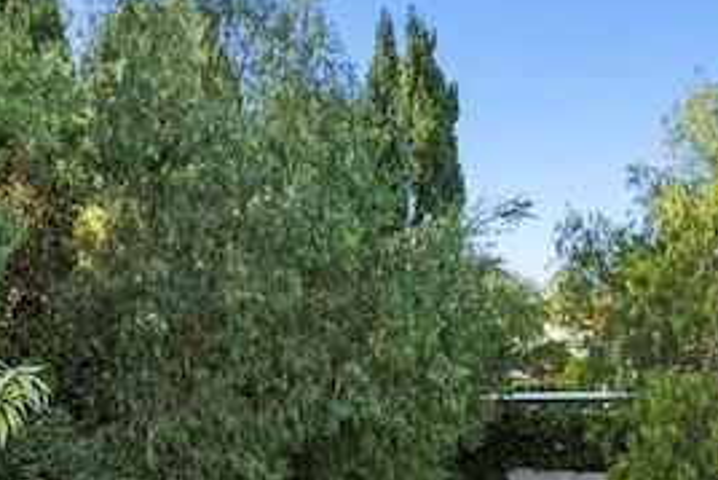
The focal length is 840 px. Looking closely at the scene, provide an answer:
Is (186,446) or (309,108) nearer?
(186,446)

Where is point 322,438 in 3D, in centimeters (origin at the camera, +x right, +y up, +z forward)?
(-64, -368, 1534)

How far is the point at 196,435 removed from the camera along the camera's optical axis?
44.8ft

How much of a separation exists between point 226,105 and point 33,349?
5312 millimetres

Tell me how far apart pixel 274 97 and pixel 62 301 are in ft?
17.8

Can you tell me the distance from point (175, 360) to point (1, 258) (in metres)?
3.78

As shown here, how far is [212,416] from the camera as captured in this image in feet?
44.7

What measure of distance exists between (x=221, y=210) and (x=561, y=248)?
253 inches

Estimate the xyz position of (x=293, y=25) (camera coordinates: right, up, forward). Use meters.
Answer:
(-1.24, 4.25, 17.79)

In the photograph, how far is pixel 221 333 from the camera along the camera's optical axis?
46.0ft

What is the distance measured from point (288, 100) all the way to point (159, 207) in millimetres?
3444

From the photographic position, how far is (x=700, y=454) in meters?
12.8

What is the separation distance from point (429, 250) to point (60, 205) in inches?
266

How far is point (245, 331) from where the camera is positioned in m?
13.9

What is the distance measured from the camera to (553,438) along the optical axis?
2072 cm

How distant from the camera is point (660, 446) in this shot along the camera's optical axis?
1292 cm

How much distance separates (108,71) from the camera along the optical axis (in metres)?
15.1

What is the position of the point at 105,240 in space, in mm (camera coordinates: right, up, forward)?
(-4174, -65, 14746)

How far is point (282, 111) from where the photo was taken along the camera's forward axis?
643 inches

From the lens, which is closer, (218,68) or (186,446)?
(186,446)
